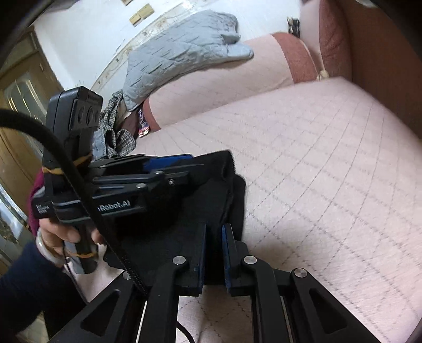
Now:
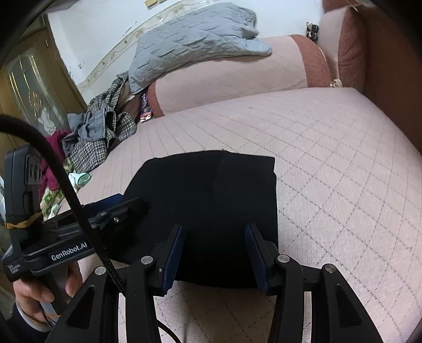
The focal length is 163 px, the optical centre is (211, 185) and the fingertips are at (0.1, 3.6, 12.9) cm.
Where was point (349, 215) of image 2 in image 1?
[323, 212]
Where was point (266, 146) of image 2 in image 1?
[245, 151]
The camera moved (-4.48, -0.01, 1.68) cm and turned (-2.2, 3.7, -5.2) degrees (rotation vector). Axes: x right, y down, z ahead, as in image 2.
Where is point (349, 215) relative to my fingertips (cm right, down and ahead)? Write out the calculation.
Match in image 1: (323, 212)
Lens distortion: too large to triangulate
Estimated depth ≈ 12.0 cm
Right of the camera ≈ 14.2 cm
Down from the camera ≈ 3.0 cm
Offset = (right, down, depth) - fingertips = (14.2, 3.0, 12.0) - (0.1, 3.6, 12.9) = (14.1, -0.6, -0.9) cm
Would closing now pinch that exact spot? no
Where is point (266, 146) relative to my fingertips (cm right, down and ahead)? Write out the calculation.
Match in image 1: (245, 151)
Lens distortion: too large to triangulate
Estimated depth ≈ 25.0 cm
Right of the camera ≈ 9.1 cm
Down from the camera ≈ -6.4 cm
Offset = (right, down, depth) - fingertips = (9.1, -6.4, 25.0) - (0.1, 3.6, 12.9) = (9.0, -10.0, 12.1) cm
Would closing now pinch that exact spot? no
